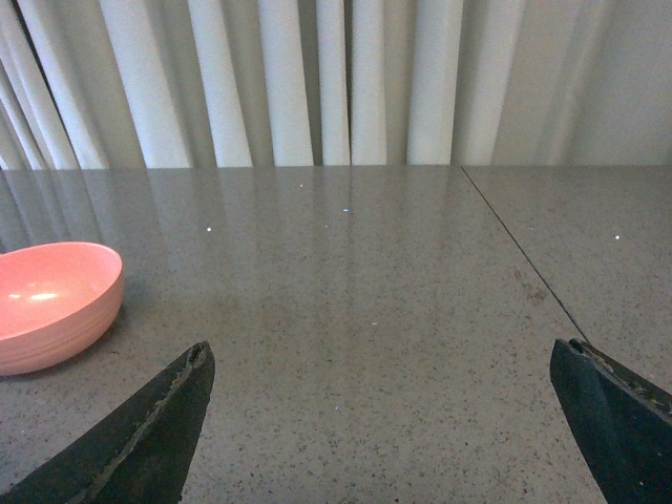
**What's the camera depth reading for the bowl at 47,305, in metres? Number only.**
0.361

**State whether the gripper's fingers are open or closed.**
The gripper's fingers are open.

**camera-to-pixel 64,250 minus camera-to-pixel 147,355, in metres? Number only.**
0.052

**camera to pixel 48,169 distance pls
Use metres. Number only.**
0.712

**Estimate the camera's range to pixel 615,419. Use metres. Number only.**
0.079

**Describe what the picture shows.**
A glossy pink bowl-like object sits at the left edge of a speckled grey-brown surface, with pale vertical folds like a curtain behind it and two dark gripper fingers at the lower corners.

